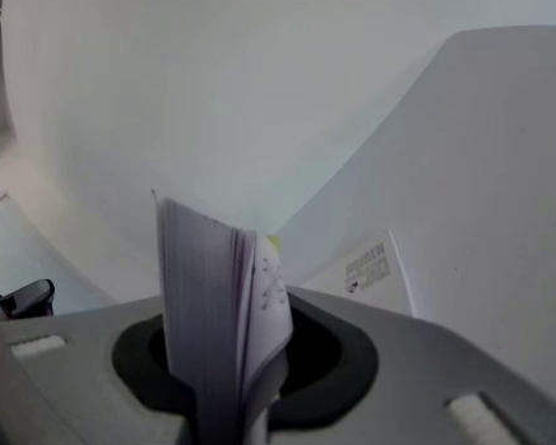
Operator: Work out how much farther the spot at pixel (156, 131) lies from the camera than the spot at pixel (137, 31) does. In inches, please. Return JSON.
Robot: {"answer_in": 6.6}
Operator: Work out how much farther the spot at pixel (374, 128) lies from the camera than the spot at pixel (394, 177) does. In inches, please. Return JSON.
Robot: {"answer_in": 2.4}
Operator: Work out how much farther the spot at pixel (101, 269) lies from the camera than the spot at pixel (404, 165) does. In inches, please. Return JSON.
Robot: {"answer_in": 22.3}
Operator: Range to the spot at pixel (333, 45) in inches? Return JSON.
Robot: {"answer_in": 8.9}
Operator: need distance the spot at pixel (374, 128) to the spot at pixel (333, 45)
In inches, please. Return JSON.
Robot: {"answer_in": 6.3}
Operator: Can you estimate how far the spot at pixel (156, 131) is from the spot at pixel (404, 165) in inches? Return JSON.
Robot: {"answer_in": 20.4}
